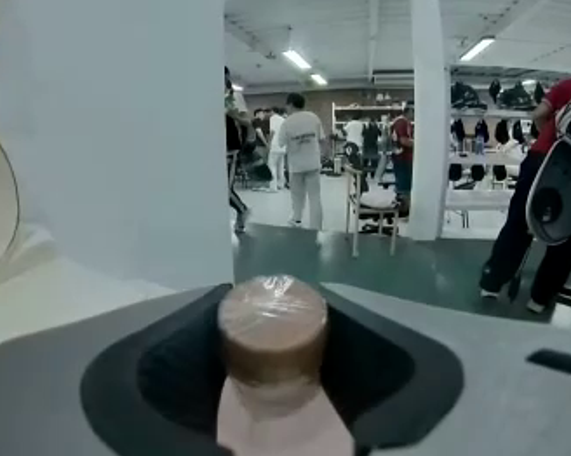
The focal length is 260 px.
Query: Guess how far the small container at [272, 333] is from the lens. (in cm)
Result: 8.5 cm
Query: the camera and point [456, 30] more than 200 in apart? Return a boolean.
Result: false
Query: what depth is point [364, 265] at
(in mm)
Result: 1965 mm
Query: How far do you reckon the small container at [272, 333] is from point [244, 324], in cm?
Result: 1.0 cm
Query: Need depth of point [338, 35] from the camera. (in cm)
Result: 307.6 cm
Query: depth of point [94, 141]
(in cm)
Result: 26.7 cm
